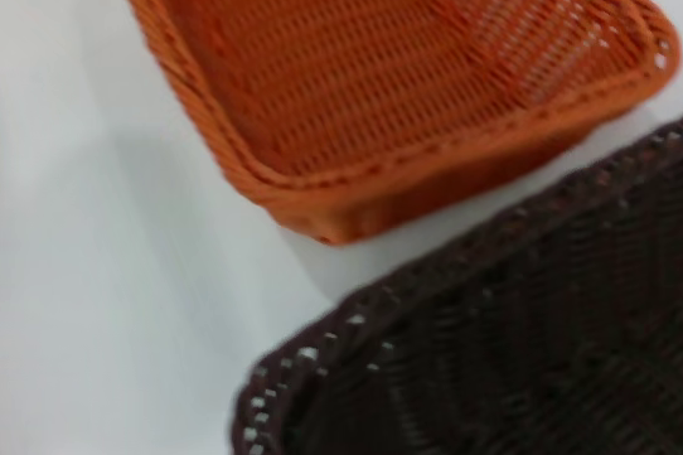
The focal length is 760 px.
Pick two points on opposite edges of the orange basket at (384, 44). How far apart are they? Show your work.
Physical span ≈ 20.6 cm
Opposite edges: (165, 75), (673, 75)
Apparent span = 673 - 165 = 508 px
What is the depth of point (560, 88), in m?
0.371
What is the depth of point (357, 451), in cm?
27.2
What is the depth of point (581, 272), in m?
0.292
